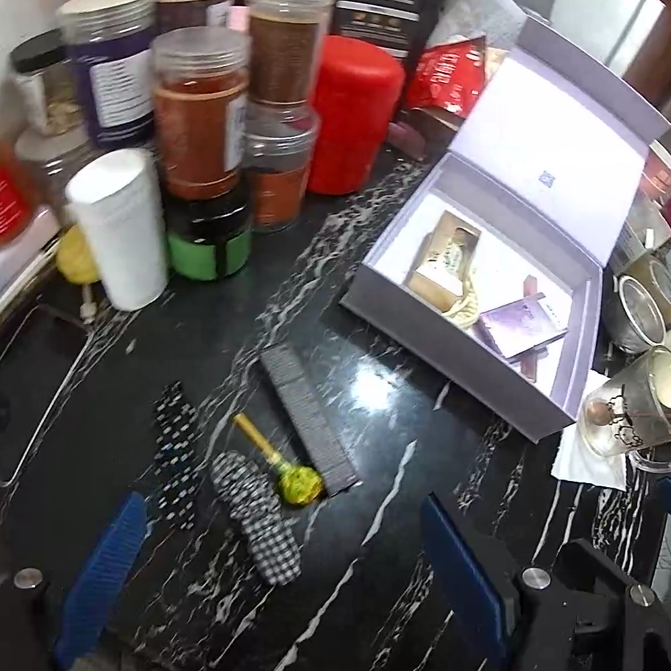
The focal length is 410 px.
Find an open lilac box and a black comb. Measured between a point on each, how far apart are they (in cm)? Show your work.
Open lilac box: at (442, 364), depth ≈ 32.7 cm
Black comb: at (310, 421), depth ≈ 28.6 cm
Gap in the image plane ≈ 12.2 cm
Depth gap = 32.7 − 28.6 = 4.1 cm
Total distance = √(gap in the image plane² + depth gap²) = √(12.2² + 4.1²) = 12.9 cm
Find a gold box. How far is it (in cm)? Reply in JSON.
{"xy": [442, 259], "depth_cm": 32.9}
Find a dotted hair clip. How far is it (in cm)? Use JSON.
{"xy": [172, 458], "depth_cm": 26.2}
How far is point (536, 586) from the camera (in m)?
0.07
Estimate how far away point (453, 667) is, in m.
0.24
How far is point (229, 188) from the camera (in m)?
0.28
